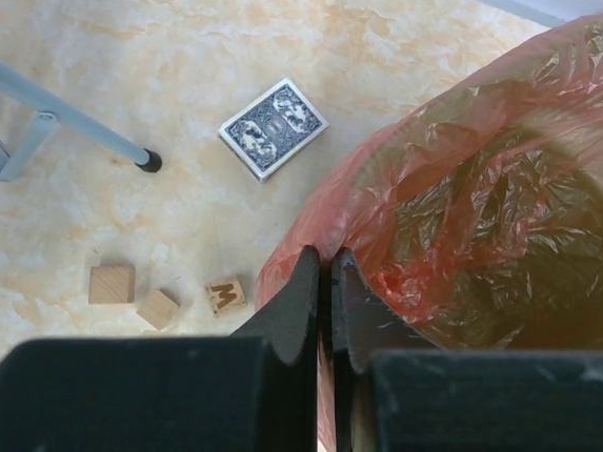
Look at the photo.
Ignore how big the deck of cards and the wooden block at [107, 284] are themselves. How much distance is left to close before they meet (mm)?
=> 133
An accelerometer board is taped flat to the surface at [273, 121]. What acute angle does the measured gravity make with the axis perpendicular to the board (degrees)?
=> 1
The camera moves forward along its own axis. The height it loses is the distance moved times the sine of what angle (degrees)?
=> 76
